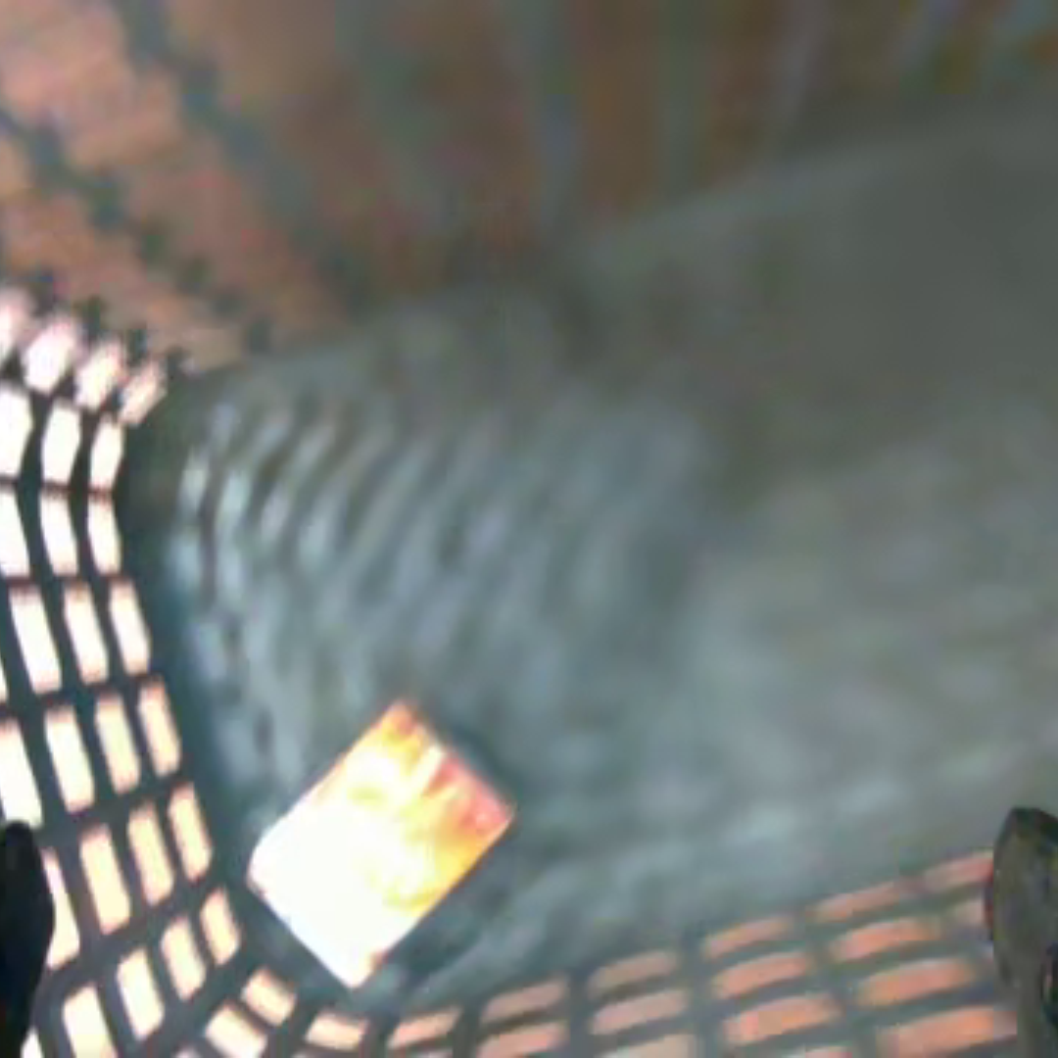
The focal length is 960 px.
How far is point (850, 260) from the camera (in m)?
0.324
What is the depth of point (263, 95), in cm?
20.7
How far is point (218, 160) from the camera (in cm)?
22.4
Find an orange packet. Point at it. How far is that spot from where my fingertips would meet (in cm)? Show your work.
Where the fingertips would meet: pixel (517, 868), depth ≈ 9.5 cm
Orange packet: pixel (377, 839), depth ≈ 30.0 cm
Ahead = object depth − fingertip depth = 30.0 − 9.5 = 20.5 cm
Right of the fingertips ≈ -4.6 cm
Down from the fingertips ≈ 6.3 cm
Distance = √(ahead² + right² + down²) = √(20.5² + (-4.6)² + 6.3²) = 21.9 cm
